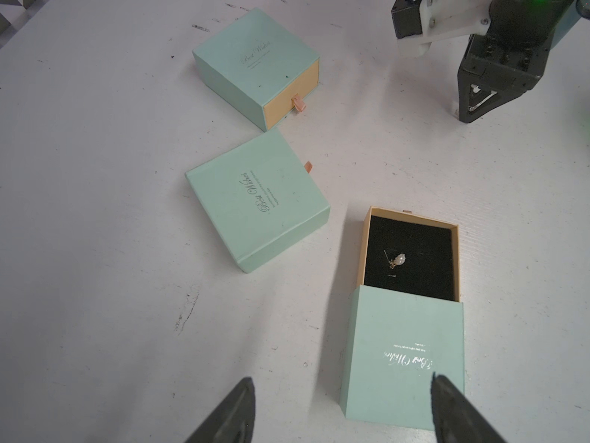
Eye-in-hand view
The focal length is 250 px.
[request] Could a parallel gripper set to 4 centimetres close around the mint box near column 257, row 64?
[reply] No.
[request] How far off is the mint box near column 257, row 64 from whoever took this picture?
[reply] 0.247 metres.
